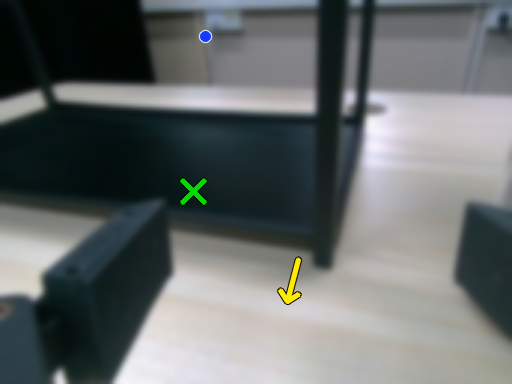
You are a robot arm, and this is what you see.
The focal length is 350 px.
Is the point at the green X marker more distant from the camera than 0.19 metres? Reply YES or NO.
YES.

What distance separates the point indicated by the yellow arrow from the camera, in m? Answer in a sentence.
The estimated depth of the point indicated by the yellow arrow from the camera is 0.189 metres.

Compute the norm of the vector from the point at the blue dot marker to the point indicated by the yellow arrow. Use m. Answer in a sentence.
Going straight from the point at the blue dot marker to the point indicated by the yellow arrow covers 1.728 metres.

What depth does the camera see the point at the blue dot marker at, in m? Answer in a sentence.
The depth of the point at the blue dot marker is 1.692 metres.

